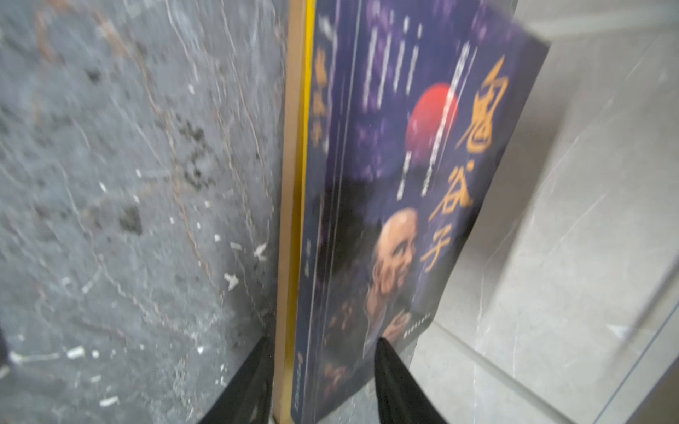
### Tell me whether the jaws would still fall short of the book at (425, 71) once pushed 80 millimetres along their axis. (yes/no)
No

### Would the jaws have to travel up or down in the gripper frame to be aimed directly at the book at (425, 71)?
Up

